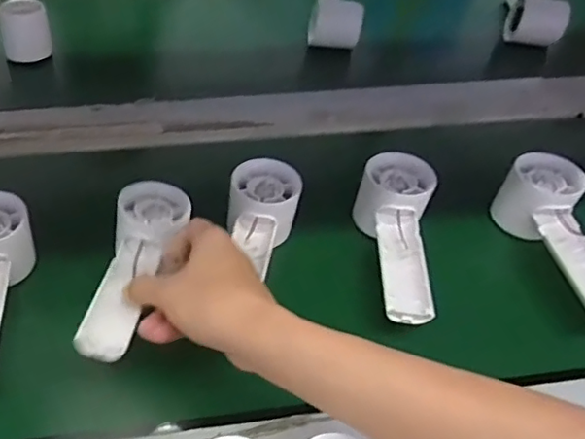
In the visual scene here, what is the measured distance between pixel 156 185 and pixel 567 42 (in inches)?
44.78

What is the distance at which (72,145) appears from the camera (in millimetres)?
574

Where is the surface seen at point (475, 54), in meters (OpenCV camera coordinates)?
(0.287, -0.268, 1.067)

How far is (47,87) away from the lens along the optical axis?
709 millimetres

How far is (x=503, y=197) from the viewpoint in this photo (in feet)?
1.875

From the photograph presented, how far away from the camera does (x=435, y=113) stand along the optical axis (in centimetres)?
67.7

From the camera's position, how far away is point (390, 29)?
1.053 metres

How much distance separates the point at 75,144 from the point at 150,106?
0.097 m

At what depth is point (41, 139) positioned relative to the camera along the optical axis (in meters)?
0.572

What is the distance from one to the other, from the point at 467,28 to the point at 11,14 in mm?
731

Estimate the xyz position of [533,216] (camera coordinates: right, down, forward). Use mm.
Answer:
(195, -1, 546)

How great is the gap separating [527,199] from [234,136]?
27.6 cm

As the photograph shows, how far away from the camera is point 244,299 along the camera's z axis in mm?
323

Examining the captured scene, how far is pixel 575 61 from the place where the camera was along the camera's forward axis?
1.354 m

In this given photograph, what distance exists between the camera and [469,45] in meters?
1.064

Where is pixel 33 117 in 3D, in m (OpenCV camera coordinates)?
(-0.284, -0.112, 0.605)
